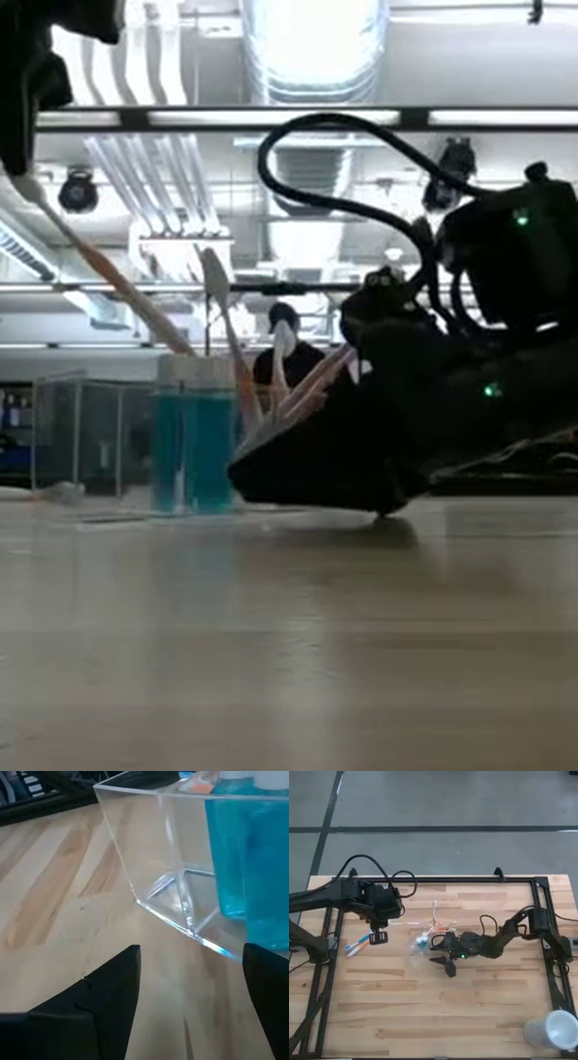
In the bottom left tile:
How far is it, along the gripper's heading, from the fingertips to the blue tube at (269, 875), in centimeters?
1.2 cm
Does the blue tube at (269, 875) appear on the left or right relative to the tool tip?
Right
